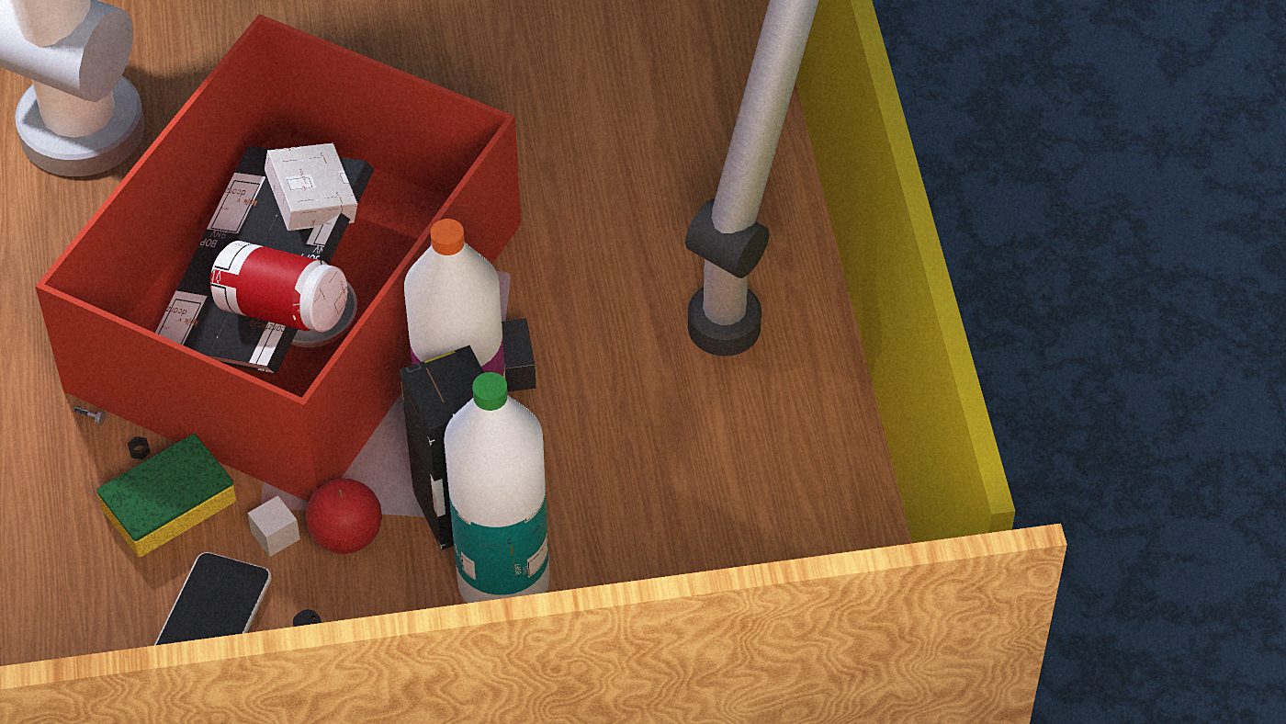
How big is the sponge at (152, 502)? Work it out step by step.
True size ≈ 11.6 cm
Endpoints: (114, 525), (219, 464)
Size in the image = √((219 - 114)² + (525 - 464)²) = 121 px
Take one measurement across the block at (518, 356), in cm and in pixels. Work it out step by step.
True size ≈ 7.0 cm
Endpoints: (516, 319), (521, 389)
Size in the image = √((521 - 516)² + (389 - 319)²) = 70 px
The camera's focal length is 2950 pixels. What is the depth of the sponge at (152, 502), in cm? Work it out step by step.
Depth = focal length × true size / size in the image = 2950 × 11.6 / 121 = 282.8 cm
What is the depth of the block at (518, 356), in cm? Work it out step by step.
Depth = focal length × true size / size in the image = 2950 × 7.0 / 70 = 295.0 cm
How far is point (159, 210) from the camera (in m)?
2.971
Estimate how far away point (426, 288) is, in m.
2.697
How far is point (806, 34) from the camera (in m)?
2.727
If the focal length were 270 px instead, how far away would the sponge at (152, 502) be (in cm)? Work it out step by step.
Depth = focal length × true size / size in the image = 270 × 11.6 / 121 = 25.9 cm
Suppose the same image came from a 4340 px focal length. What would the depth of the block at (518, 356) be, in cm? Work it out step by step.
Depth = focal length × true size / size in the image = 4340 × 7.0 / 70 = 434.0 cm
